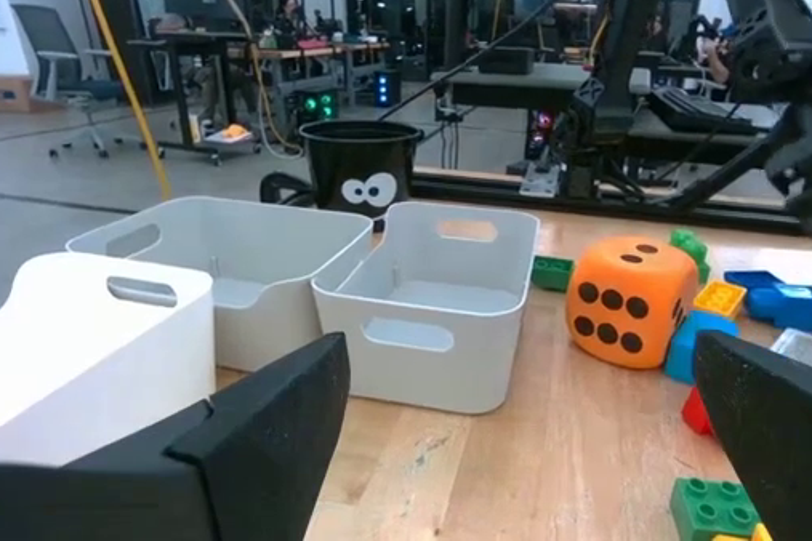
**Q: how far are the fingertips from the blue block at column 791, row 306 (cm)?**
The gap is 44 centimeters.

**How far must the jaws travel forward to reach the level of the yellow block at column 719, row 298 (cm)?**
I'd say 31 centimeters.

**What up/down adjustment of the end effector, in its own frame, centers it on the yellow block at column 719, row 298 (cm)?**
For the arm to point straight at the yellow block at column 719, row 298, its up/down shift in the gripper frame is 13 centimeters down.

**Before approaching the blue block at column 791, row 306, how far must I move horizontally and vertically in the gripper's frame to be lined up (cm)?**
To line the gripper up with the blue block at column 791, row 306 in its own frame, it should move 27 centimeters right and 14 centimeters down.

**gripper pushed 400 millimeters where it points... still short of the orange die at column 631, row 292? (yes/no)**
No.

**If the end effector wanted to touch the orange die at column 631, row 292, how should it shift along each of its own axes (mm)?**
Measured from the fingertips in the gripper's own frame, the orange die at column 631, row 292 lies 106 millimeters right, 96 millimeters down and 249 millimeters forward.

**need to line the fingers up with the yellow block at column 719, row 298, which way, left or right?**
Pretty sure it's right.

